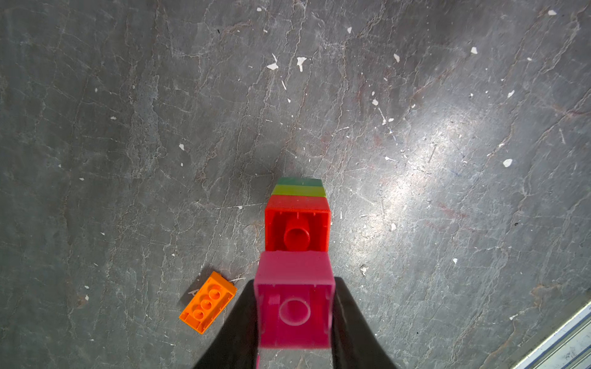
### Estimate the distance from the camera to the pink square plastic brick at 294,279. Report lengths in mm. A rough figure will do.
Roughly 76 mm.

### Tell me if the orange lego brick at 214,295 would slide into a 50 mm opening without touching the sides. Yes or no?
Yes.

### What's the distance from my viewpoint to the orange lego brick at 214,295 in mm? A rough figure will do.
Roughly 221 mm.

